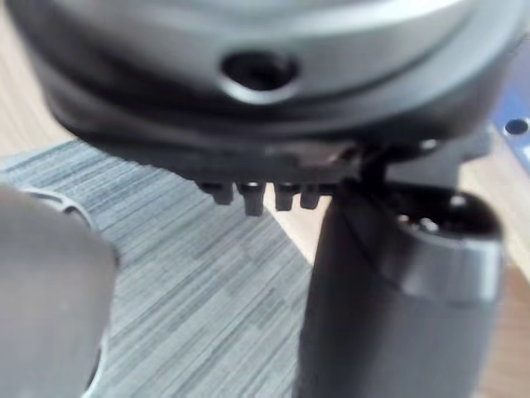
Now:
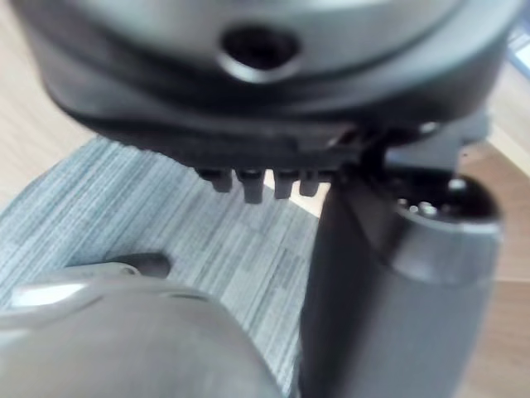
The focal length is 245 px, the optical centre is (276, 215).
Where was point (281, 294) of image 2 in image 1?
[254, 333]
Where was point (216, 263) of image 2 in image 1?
[204, 276]
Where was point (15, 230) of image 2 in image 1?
[39, 176]
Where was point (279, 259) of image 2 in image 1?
[264, 295]
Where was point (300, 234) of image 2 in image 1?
[292, 278]
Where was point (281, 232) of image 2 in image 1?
[275, 270]
